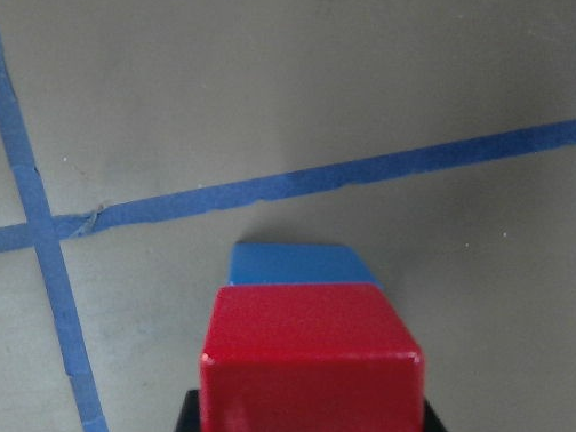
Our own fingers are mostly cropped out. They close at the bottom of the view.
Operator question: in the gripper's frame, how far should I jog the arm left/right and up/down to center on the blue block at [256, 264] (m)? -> 0.014 metres to the left, 0.040 metres up.
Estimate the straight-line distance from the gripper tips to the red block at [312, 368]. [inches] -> 1.7 inches.
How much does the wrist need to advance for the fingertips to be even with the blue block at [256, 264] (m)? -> 0.033 metres.
